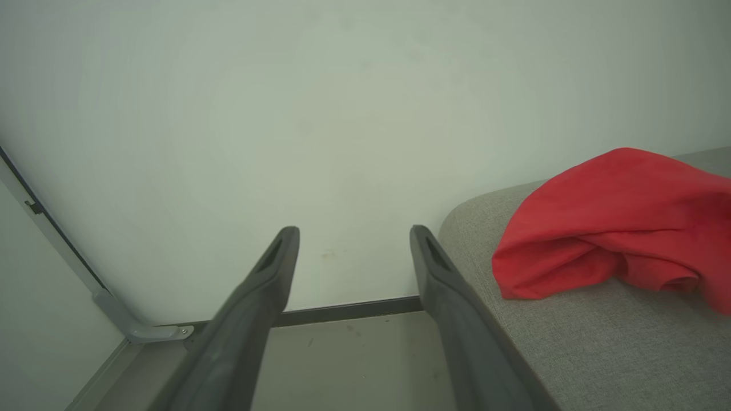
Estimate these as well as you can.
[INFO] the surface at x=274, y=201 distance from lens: 594 mm
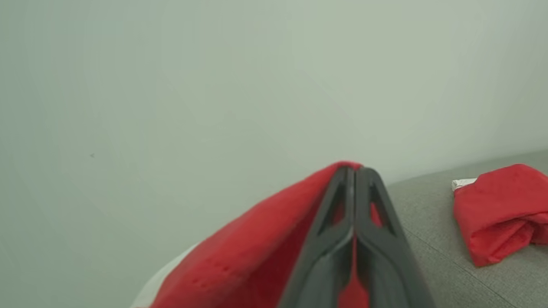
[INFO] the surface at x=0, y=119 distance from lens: 445 mm
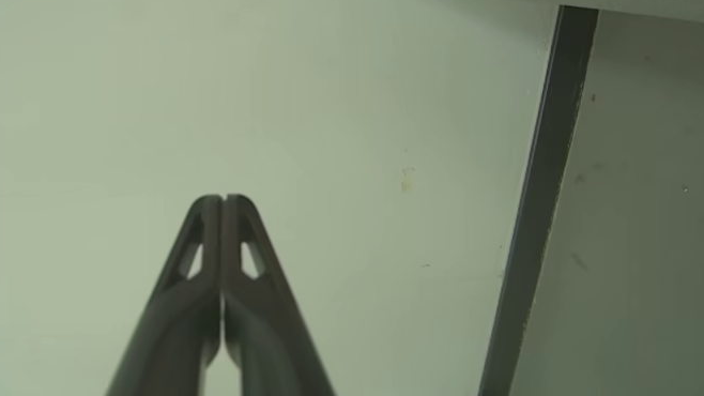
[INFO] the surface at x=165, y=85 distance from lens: 530 mm
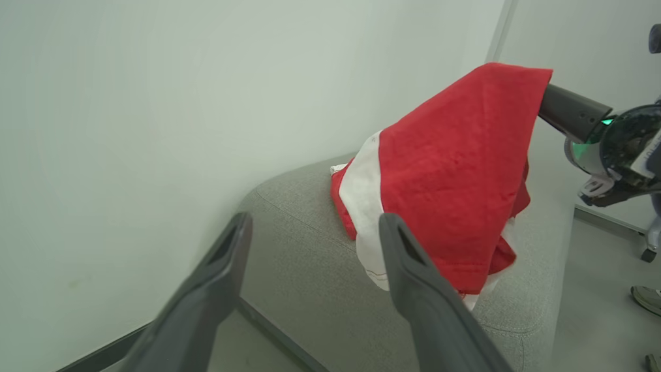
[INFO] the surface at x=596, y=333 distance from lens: 897 mm
